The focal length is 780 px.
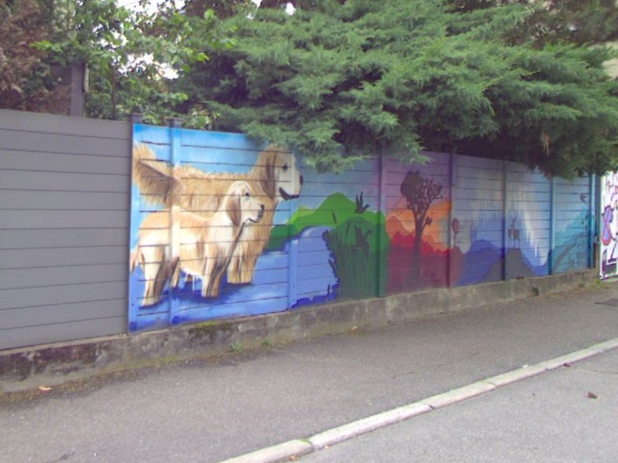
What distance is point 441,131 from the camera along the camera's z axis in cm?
1131

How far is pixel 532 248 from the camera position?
45.1 ft

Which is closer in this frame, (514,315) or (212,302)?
(212,302)

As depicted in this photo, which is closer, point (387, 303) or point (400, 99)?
point (400, 99)

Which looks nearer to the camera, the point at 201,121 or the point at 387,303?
the point at 201,121

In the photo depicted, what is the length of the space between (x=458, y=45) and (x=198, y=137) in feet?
9.91

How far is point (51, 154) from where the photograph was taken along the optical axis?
19.5 ft

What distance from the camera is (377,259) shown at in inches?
391

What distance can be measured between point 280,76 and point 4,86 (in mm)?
3656

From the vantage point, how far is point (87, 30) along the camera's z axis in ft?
20.6

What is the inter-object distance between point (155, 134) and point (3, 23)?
1634mm

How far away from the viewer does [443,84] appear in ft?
27.7

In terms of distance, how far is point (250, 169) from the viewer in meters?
7.95

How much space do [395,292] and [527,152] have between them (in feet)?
11.2

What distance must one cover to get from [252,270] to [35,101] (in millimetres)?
2806

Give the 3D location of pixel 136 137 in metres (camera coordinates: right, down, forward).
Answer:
(-1.50, -0.79, 6.64)

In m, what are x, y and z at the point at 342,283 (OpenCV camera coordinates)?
(0.36, 0.57, 9.40)

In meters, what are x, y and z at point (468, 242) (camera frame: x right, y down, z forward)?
(2.19, 0.14, 11.92)

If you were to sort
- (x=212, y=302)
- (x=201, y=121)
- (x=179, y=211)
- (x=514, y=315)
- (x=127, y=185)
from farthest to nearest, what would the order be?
(x=514, y=315) → (x=201, y=121) → (x=212, y=302) → (x=179, y=211) → (x=127, y=185)

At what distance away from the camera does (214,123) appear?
330 inches

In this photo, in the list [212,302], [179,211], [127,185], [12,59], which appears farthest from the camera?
[212,302]

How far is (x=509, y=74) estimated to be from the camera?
9.31 meters

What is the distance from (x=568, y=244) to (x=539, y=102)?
570 centimetres
